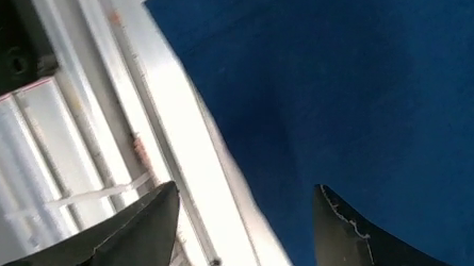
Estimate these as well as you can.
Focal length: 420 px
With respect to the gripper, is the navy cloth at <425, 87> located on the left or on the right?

right

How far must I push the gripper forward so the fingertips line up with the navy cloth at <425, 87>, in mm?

27 mm

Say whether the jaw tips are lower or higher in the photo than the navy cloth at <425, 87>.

lower

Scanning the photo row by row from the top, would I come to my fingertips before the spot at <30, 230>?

yes

